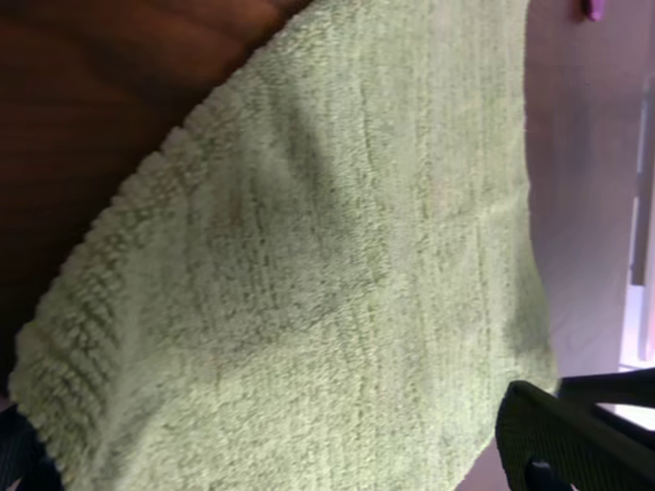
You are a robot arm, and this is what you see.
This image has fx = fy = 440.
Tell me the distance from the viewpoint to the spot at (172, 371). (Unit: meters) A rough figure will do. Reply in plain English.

I'd say 0.11 m.

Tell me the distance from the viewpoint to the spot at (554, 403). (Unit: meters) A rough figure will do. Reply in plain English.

I'd say 0.08 m.

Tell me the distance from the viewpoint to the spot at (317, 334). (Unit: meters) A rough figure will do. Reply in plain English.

I'd say 0.15 m.

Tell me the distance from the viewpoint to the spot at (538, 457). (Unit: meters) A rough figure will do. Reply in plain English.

I'd say 0.08 m.

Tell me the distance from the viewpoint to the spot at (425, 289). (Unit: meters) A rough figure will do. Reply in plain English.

I'd say 0.20 m.

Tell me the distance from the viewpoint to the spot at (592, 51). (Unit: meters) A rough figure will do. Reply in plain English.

I'd say 0.44 m.

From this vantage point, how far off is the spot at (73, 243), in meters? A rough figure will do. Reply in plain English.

Depth: 0.09 m.

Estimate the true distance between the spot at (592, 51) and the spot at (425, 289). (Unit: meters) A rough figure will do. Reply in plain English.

About 0.38 m.

